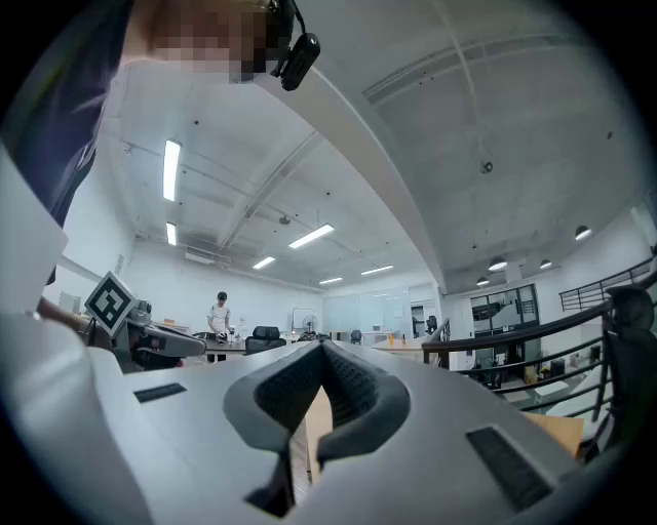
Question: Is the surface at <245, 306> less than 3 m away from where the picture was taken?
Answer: No.

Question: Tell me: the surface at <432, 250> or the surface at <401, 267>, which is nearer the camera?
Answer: surface at <432, 250>

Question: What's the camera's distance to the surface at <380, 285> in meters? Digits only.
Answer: 5.68

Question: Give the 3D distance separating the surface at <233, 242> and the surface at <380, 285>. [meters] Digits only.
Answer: 5.39

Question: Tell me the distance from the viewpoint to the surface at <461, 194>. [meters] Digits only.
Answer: 2.56

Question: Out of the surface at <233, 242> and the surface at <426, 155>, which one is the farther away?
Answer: surface at <233, 242>

